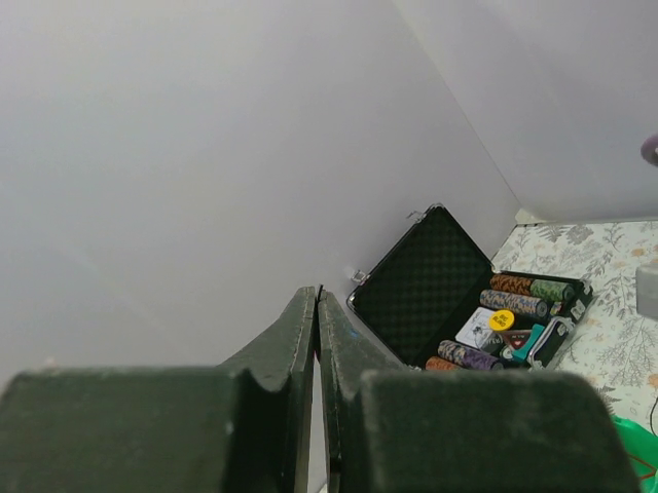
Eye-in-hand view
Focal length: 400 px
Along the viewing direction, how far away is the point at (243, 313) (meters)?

Roughly 0.730 meters from the viewpoint.

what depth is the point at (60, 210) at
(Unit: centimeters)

60.0 centimeters.

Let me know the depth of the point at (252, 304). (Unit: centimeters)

I'd estimate 73.7 centimeters.

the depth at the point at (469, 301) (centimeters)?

About 86.8 centimeters from the camera.

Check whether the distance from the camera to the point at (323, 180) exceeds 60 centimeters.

yes

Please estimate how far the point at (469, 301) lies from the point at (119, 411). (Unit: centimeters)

Roughly 90.7 centimeters.

